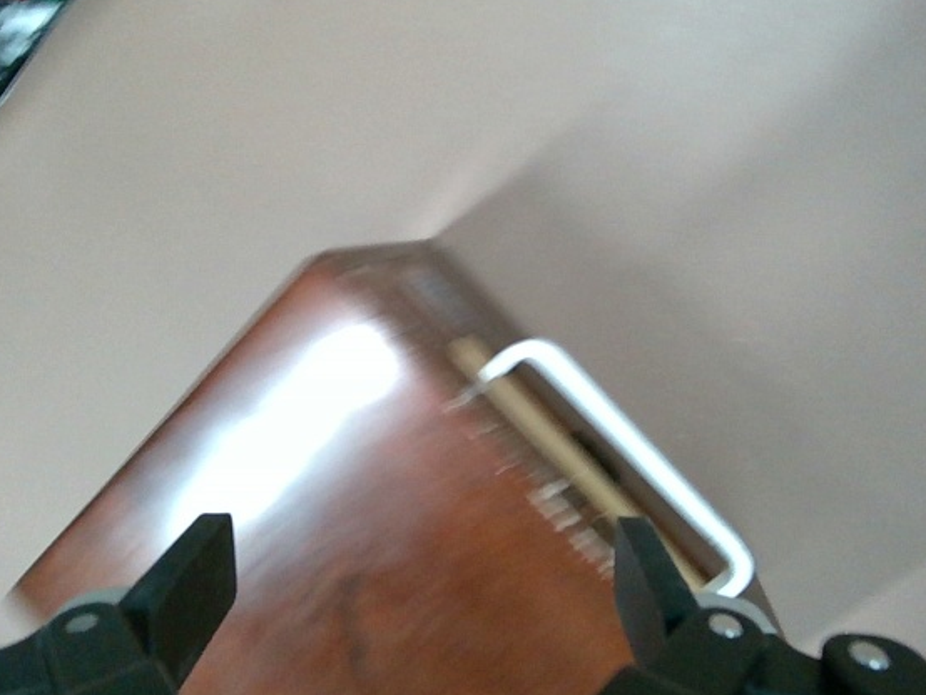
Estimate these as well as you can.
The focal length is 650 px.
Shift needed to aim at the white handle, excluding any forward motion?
2 inches to the right, then 1 inch up
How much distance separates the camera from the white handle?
around 13 inches
